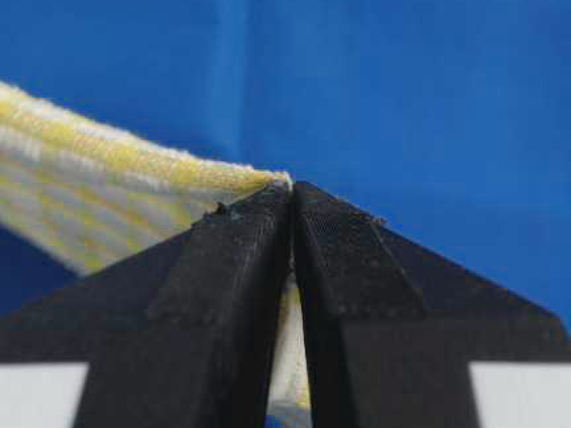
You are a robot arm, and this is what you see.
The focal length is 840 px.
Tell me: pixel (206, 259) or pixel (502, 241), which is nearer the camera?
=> pixel (206, 259)
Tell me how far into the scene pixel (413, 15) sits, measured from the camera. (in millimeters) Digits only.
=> 348
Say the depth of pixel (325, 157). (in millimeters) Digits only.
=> 316
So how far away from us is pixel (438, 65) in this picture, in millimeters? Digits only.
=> 344
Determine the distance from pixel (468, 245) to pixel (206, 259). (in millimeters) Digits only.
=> 233
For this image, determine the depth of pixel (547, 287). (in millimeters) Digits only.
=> 325
